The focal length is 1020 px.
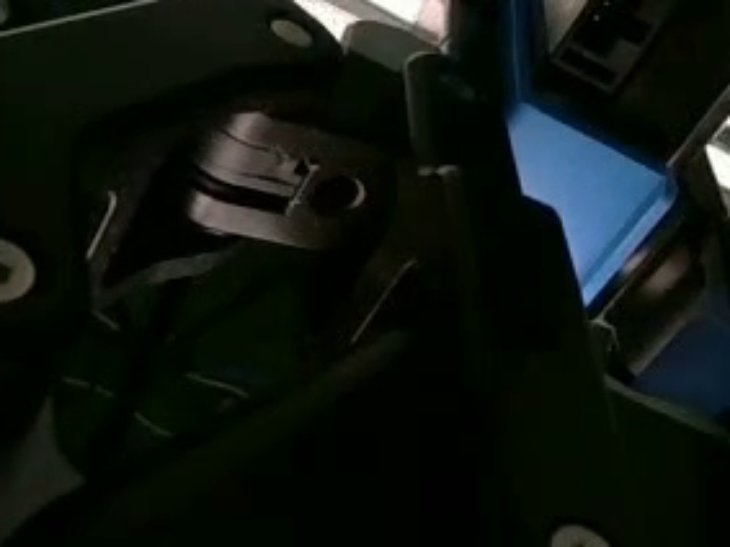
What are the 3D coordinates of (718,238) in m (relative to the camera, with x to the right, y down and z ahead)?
(0.044, -0.004, 0.124)

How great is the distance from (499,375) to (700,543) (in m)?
0.021

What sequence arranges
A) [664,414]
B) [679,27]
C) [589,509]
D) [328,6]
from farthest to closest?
[328,6] > [679,27] > [664,414] > [589,509]

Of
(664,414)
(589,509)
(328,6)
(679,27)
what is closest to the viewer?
(589,509)

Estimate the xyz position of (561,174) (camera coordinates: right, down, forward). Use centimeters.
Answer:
(2.5, -1.3, 13.0)

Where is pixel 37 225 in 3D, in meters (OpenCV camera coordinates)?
(-0.024, -0.004, 0.076)

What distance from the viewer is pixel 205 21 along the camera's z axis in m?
0.105

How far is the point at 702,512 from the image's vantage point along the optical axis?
0.084 meters

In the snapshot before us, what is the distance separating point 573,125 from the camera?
0.128 meters

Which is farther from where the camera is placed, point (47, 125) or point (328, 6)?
point (328, 6)

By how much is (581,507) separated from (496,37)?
0.084 m

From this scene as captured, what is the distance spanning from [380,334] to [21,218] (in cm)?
3.1

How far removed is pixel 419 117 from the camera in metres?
0.109

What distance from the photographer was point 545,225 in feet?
0.326

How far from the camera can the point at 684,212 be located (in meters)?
0.131

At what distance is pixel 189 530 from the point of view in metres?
0.068

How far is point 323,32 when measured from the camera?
0.373ft

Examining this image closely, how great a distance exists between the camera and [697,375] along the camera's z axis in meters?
0.112

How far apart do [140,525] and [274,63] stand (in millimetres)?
53

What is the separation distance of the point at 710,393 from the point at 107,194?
64 mm

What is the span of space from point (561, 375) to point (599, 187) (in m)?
0.054

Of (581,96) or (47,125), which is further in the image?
(581,96)
